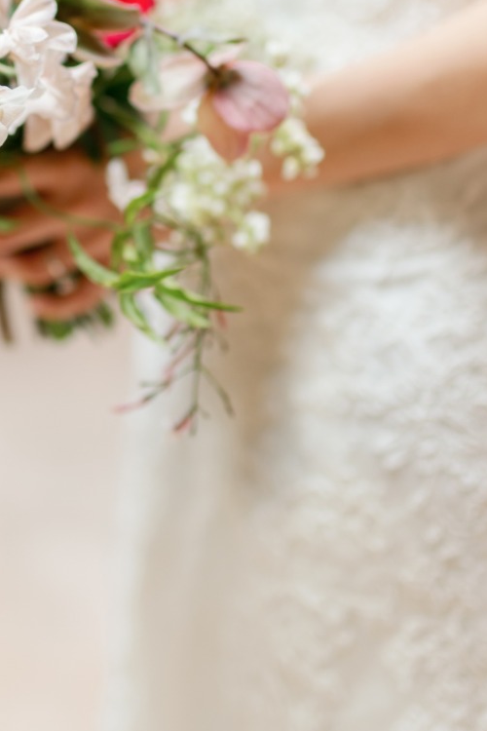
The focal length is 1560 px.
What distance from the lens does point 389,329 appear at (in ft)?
3.35

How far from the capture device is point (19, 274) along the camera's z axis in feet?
3.42

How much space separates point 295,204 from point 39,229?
18cm

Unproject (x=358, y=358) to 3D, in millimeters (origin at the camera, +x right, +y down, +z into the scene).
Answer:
(75, -5, 1029)

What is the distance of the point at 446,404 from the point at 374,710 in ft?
0.69

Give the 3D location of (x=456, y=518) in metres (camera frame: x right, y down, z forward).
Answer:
(0.14, 0.10, 1.02)

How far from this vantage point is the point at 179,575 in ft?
3.88

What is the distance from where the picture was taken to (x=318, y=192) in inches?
40.9

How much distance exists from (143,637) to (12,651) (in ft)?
4.49

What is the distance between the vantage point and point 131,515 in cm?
122

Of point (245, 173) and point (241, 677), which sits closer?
point (245, 173)

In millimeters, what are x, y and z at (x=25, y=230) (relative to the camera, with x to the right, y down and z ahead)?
(-137, -85, 976)

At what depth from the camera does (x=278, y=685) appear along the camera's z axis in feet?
3.54

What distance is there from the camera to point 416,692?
1.04 m

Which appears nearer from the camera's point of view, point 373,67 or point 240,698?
point 373,67

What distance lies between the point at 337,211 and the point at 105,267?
0.52 feet

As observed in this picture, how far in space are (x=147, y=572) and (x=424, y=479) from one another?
11.2 inches

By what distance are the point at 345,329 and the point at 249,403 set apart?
0.10 m

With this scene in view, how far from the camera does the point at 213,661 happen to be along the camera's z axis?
1.14 meters

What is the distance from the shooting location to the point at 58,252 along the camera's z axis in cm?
105
